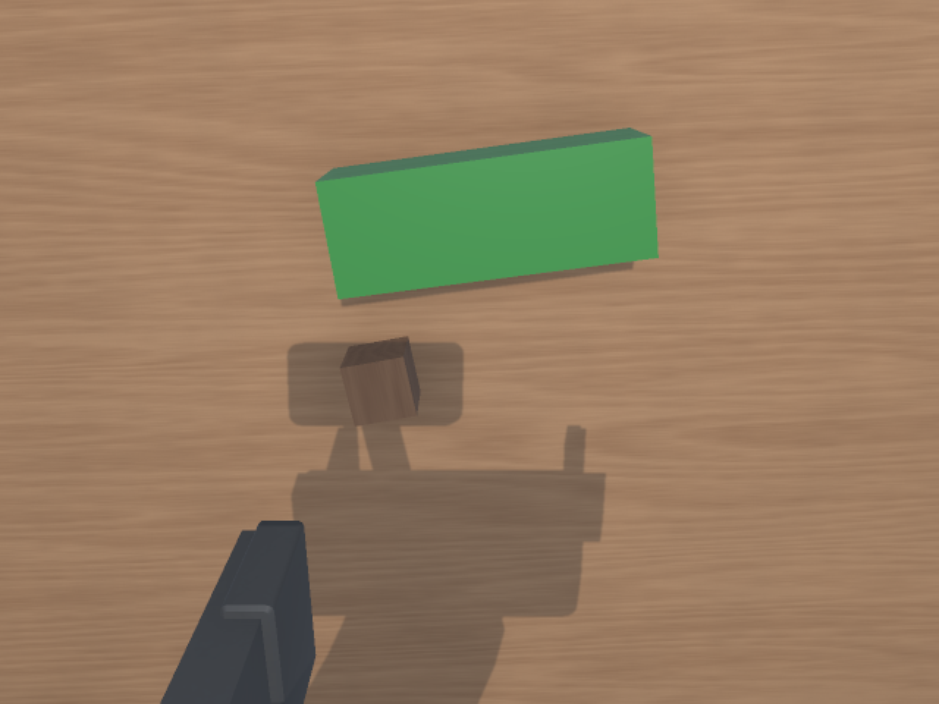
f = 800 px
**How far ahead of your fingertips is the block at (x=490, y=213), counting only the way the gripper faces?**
0.271 m

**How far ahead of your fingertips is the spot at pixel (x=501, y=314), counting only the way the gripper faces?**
0.320 m

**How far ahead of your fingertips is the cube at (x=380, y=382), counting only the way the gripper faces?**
0.286 m

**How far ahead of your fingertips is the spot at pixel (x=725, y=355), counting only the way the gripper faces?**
0.320 m

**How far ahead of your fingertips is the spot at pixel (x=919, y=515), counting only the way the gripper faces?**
0.318 m

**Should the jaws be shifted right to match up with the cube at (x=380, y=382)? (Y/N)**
N

